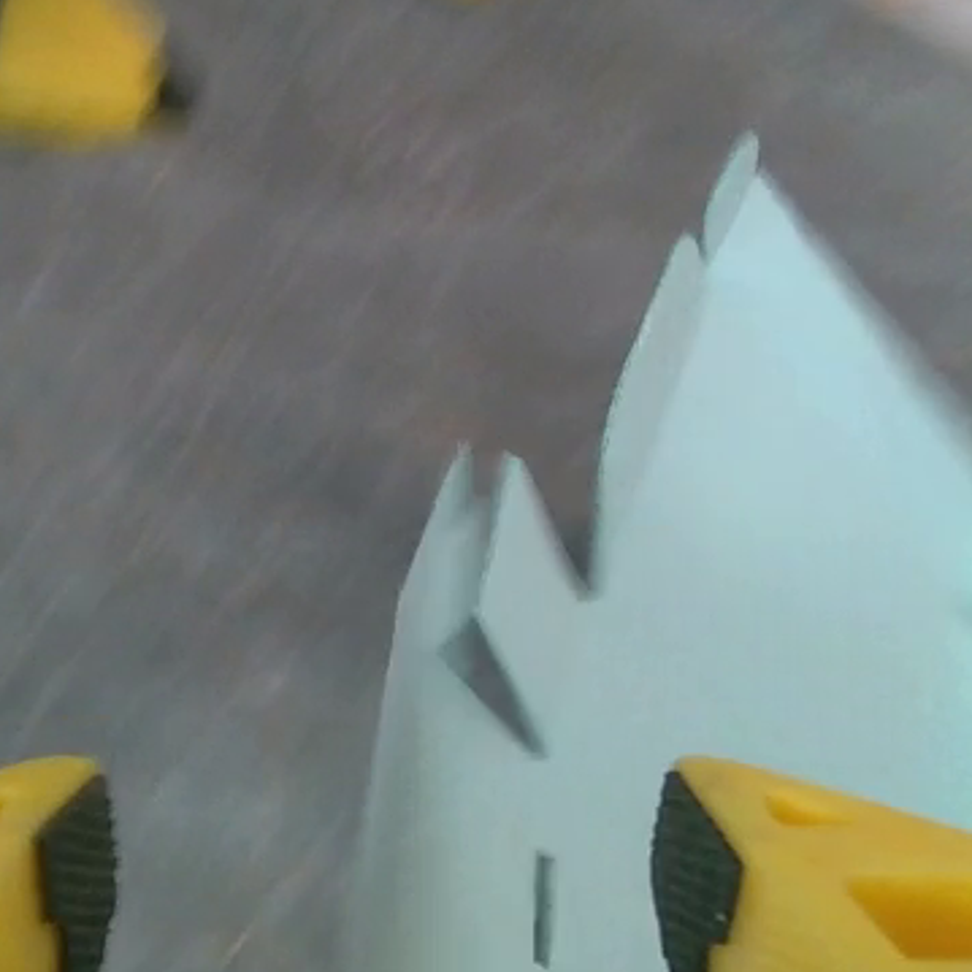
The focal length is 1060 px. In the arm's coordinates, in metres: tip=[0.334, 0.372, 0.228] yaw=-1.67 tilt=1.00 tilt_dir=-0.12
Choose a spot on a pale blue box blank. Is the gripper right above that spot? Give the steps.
Pale blue box blank: pixel (778, 580)
Going straight down, the gripper lands at: (360, 969)
Error right in the image ≈ 0.130 m
Error up in the image ≈ 0.107 m
Image right, in the arm's axes = (cos(yaw), sin(yaw)) = (cos(-1.67), sin(-1.67)) = (-0.099, -0.995)
Image up, in the arm's axes = (-sin(yaw), cos(yaw)) = (0.995, -0.099)
Move = error right × image right + error up × image up = 0.130 × (-0.099, -0.995) + 0.107 × (0.995, -0.099) = (0.094, -0.140) m
New position = tip + move = (0.334, 0.372) + (0.094, -0.140) = (0.428, 0.232) m
Distance to move = √(0.094² + (-0.140)²) = 0.169 m
Lined up (within 0.02 m)? 0.169 ≥ 0.02, so no
